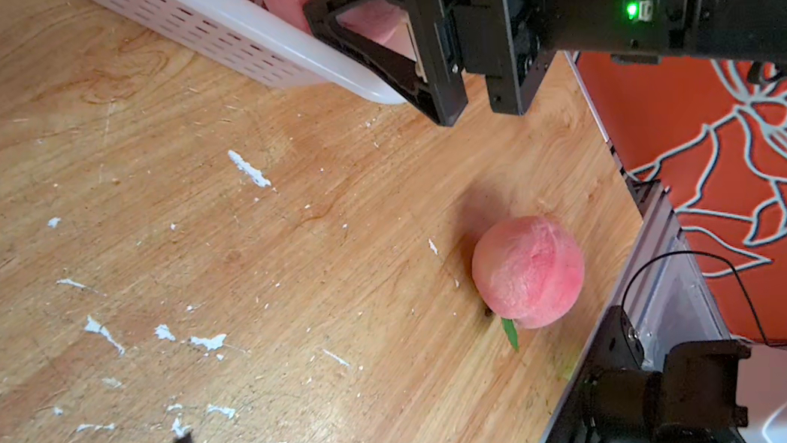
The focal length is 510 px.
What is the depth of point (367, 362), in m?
0.320
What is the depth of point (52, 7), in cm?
23.7
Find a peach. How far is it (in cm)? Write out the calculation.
Location: (529, 256)
Edge pixels: (489, 230), (568, 309)
Apparent size = sqrt((568 - 489)^2 + (309 - 230)^2) = 112 px
Actual size: about 7.8 cm
Distance = focal length * actual size / apparent size = 510 * 7.8 / 112 = 35.5 cm
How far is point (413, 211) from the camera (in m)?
0.370
